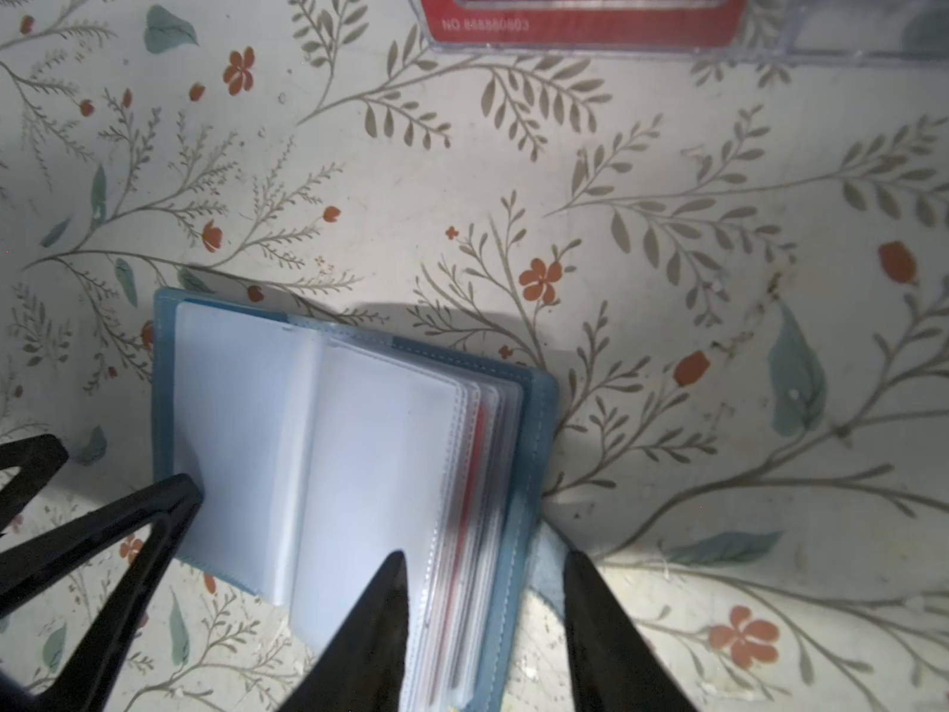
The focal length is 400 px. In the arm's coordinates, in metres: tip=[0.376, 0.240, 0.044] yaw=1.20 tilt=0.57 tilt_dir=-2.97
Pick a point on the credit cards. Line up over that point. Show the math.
Credit cards: pixel (477, 469)
Where the gripper would land: (514, 525)
Offset right in the picture ≈ -0.008 m
Offset up in the picture ≈ 0.018 m
Picture right, in the arm's axes = (cos(yaw), sin(yaw)) = (cos(1.20), sin(1.20)) = (0.362, 0.932)
Picture up, in the arm's axes = (-sin(yaw), cos(yaw)) = (-0.932, 0.362)
Move = offset right × picture right + offset up × picture up = -0.008 × (0.362, 0.932) + 0.018 × (-0.932, 0.362) = (-0.020, -0.001) m
Goal = tip + move = (0.376, 0.240) + (-0.020, -0.001) = (0.356, 0.239) m
Distance to move = √((-0.020)² + (-0.001)²) = 0.02002 m
Lined up already (within 0.02 m)? 0.02002 ≥ 0.02, so no
